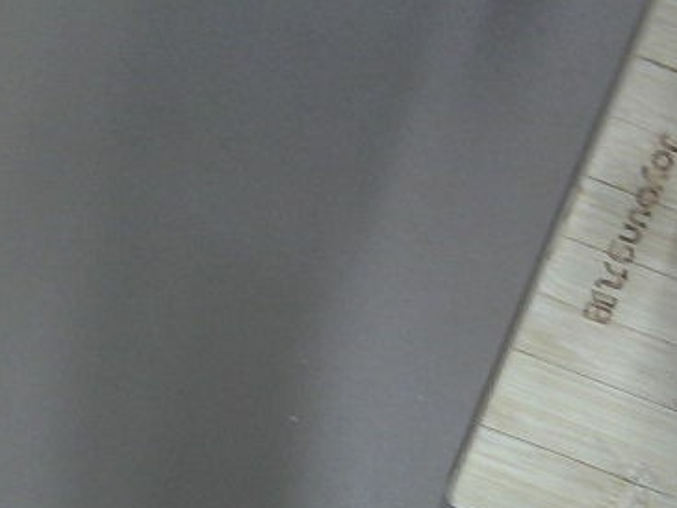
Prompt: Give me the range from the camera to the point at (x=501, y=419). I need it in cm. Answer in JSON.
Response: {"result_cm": 31.2}

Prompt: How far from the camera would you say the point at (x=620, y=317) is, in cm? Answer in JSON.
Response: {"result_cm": 30.7}

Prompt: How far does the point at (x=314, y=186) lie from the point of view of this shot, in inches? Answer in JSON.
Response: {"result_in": 12.9}

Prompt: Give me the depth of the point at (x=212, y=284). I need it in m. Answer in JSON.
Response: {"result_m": 0.332}

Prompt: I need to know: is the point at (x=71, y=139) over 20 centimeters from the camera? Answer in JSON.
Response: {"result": true}

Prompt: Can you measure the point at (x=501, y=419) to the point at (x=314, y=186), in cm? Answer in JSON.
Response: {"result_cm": 11.2}

